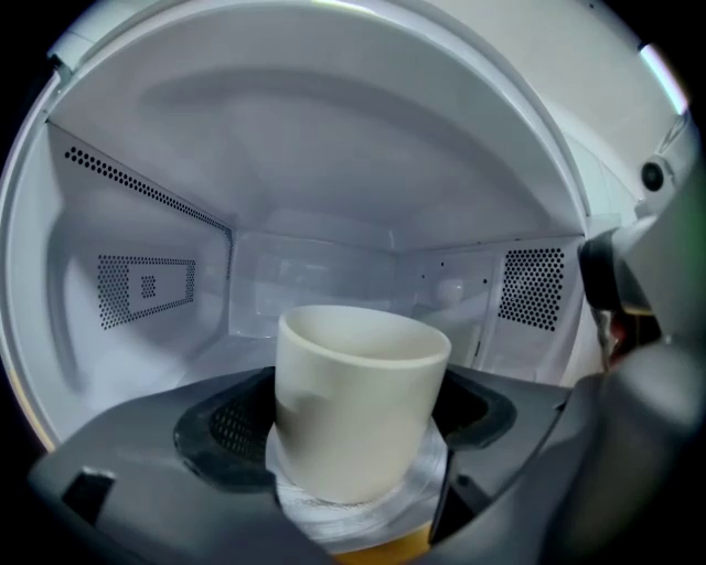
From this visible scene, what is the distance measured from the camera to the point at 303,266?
275mm

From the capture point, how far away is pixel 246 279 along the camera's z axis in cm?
25.3

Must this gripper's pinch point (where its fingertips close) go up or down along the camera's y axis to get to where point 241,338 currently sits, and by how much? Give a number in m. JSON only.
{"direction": "down", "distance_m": 0.041}

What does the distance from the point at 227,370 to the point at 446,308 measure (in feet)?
0.884

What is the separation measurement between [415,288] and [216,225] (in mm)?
306

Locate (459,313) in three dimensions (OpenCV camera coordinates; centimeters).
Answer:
(11.2, 3.3, 15.8)

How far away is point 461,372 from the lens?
0.210 feet

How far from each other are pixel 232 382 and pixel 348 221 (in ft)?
0.836

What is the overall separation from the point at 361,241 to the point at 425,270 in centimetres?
11.8

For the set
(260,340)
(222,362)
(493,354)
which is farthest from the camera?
(260,340)

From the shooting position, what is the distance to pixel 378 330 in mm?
99

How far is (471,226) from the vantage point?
0.145 metres

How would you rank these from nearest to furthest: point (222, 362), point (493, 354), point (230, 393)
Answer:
point (230, 393) < point (493, 354) < point (222, 362)

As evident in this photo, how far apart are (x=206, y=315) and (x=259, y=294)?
0.091m

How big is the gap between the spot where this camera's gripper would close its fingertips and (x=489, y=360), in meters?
0.113

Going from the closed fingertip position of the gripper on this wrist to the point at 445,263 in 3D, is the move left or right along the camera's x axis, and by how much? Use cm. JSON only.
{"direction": "right", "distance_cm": 10.4}

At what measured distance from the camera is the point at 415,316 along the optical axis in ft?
0.752

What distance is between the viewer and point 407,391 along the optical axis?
0.168 ft

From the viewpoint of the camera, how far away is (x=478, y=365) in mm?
124

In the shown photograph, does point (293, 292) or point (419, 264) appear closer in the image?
point (419, 264)

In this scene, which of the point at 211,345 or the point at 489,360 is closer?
the point at 489,360

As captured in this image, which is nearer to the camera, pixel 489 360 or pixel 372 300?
pixel 489 360

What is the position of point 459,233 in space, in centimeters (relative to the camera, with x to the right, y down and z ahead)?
(11.8, -5.5, 16.3)

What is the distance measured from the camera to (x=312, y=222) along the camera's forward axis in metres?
0.255

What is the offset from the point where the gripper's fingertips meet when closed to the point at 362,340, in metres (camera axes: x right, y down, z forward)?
(-0.002, -0.018, -0.011)

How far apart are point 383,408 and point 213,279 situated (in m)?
0.281

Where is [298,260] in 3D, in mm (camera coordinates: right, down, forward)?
(-93, -37, 272)
